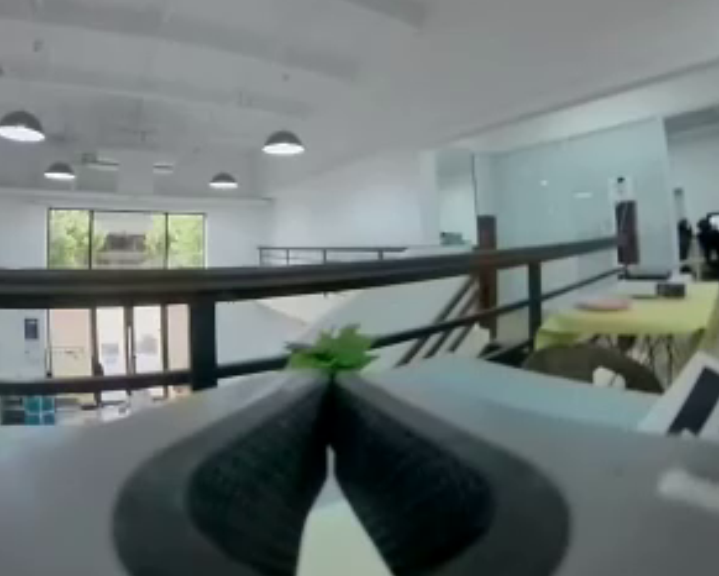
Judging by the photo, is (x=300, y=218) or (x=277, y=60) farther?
(x=300, y=218)

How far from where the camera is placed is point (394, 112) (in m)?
4.575

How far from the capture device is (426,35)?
389.3cm

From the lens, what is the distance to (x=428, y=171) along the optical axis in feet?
14.788

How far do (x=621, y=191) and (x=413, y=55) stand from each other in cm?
304.2

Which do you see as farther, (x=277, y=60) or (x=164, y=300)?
(x=277, y=60)

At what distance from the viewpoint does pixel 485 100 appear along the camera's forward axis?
11.534 ft

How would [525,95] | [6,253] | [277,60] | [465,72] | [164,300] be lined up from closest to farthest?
1. [164,300]
2. [525,95]
3. [465,72]
4. [277,60]
5. [6,253]

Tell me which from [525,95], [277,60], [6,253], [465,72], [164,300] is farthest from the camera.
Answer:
[6,253]

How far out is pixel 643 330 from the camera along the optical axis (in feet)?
4.061

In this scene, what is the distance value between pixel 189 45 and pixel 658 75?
190.05 inches

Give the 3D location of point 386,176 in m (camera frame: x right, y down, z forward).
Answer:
(0.393, -1.512, 4.959)

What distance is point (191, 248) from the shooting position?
20.043ft

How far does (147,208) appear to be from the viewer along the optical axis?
5.714m

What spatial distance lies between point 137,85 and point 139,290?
535.6 centimetres

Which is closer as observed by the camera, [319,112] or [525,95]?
[525,95]

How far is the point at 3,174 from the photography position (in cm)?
458.8

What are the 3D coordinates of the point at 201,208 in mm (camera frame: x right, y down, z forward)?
(-2769, -1307, 6050)

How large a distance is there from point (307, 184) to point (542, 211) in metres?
3.841

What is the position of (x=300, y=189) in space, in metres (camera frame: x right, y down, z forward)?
(-1.058, -1.752, 6.436)

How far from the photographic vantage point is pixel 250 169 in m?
6.428

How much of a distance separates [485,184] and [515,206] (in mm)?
553

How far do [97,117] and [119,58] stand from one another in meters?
1.760
